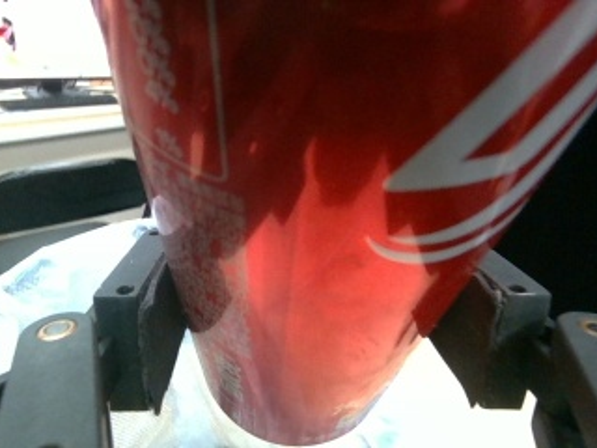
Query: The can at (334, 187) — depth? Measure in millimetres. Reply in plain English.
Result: Along the camera's viewing axis, the can at (334, 187) is 45mm out.
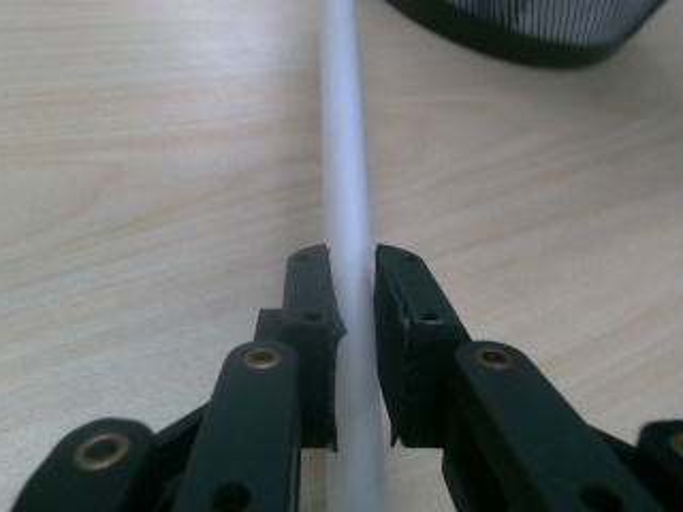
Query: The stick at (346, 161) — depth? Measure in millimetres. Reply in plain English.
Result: Along the camera's viewing axis, the stick at (346, 161) is 121mm out.
